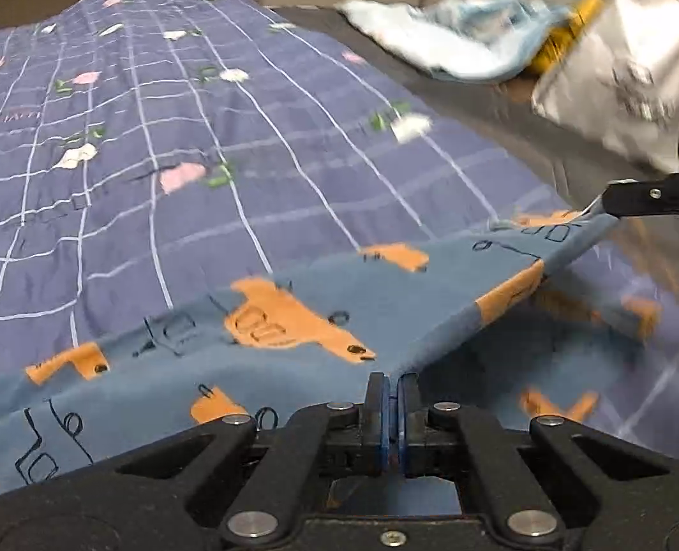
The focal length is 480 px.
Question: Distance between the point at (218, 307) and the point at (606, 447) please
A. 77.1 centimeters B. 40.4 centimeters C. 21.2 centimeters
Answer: C

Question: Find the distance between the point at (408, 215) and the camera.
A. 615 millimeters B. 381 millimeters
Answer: B

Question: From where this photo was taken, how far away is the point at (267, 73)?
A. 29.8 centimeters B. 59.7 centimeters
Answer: B

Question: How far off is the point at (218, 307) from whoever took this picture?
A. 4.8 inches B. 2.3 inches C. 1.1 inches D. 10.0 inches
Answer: D

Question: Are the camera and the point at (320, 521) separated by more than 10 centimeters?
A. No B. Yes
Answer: A

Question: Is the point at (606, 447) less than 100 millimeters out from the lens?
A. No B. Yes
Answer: B

